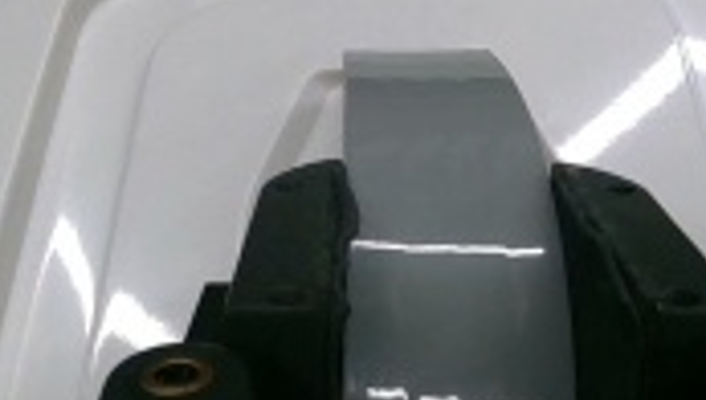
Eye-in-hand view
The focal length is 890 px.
Q1. What depth does the camera see the spot at x=267, y=369 at?
A1. 7.7 centimetres

Q2. What distance is there between the spot at x=601, y=357 and the spot at x=606, y=373?
A2. 0.2 centimetres

Q3. Is the spot at x=659, y=283 at less than 10 centimetres from the camera? (Y/N)
A3. Y

Q4. camera to the spot at x=606, y=373 distance pls
A4. 8.2 centimetres

Q5. So how far away from us is the spot at x=601, y=357 in this picture?
A5. 8.3 centimetres

Q6. the depth at the spot at x=271, y=304?
A6. 7.7 centimetres

